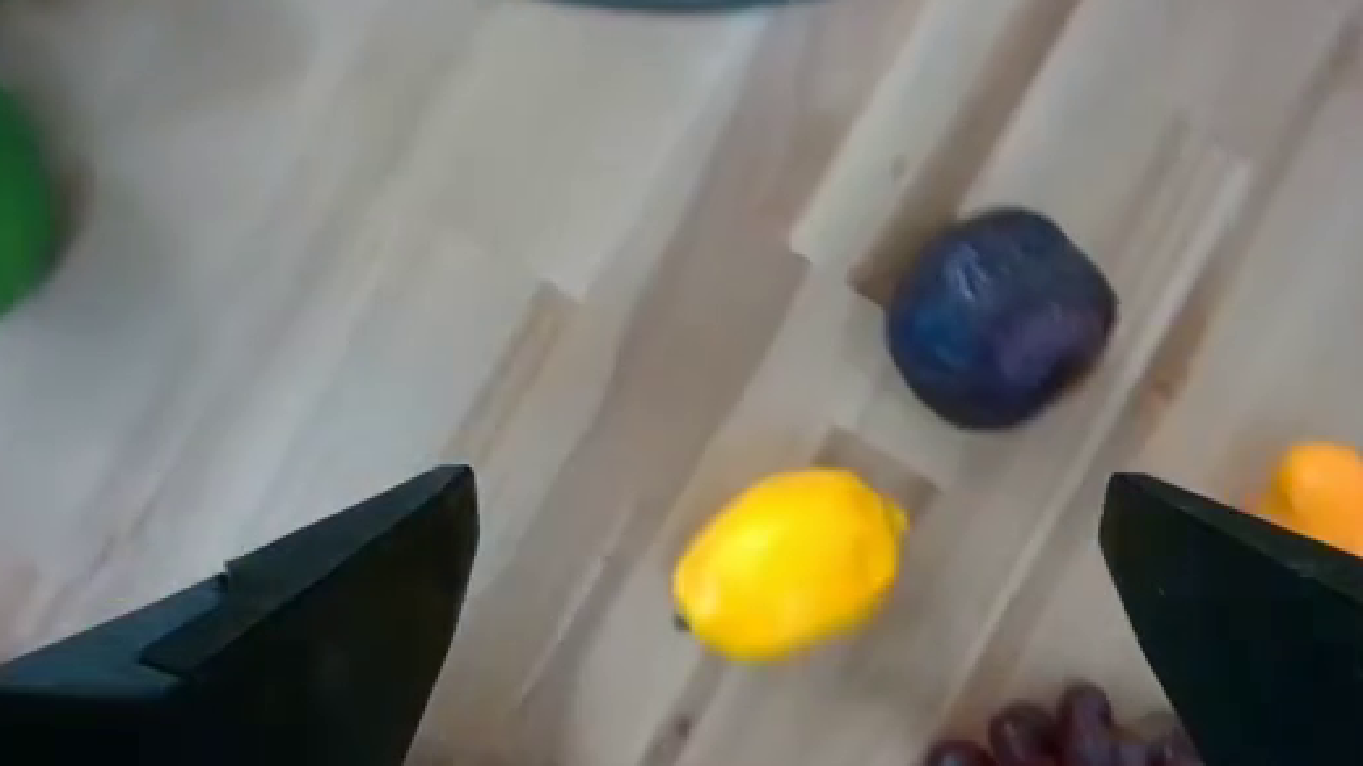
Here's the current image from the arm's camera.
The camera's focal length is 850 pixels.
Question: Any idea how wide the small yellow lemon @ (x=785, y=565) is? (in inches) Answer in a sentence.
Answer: Edge to edge, the small yellow lemon @ (x=785, y=565) spans 2.5 in.

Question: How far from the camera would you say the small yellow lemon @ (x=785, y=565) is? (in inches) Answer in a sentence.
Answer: The estimated depth of the small yellow lemon @ (x=785, y=565) from the camera is 9.0 in.

